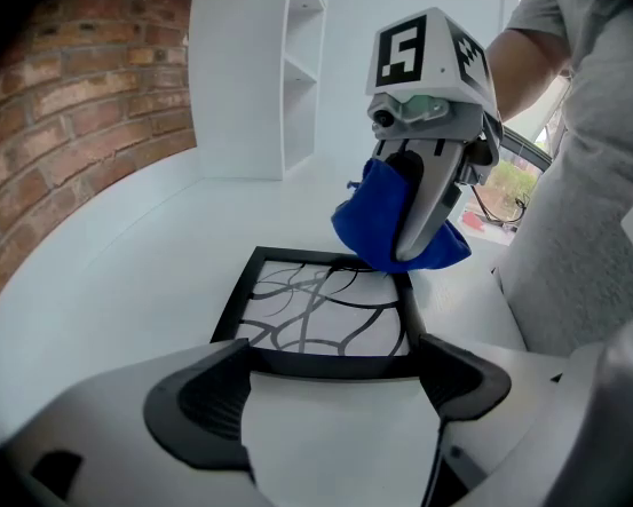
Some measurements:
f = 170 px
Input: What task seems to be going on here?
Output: A picture frame seems to be getting wiped with a blue cloth while another gripper is positioned at its near edge.
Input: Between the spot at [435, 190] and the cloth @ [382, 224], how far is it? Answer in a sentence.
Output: distance from the cloth @ [382, 224] to the spot at [435, 190] is roughly 4.5 centimeters
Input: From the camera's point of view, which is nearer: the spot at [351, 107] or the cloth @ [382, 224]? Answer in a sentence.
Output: From the camera's viewpoint, the closer of the spot at [351, 107] and the cloth @ [382, 224] is the cloth @ [382, 224].
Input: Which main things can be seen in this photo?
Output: Grippers, a framed picture, a blue cloth, a white surface, a brick wall, shelves and a person
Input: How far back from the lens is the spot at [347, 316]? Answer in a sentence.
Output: The estimated depth of the spot at [347, 316] from the camera is 12.6 centimeters.
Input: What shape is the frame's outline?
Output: The frame is four-sided, like a square or rectangle.
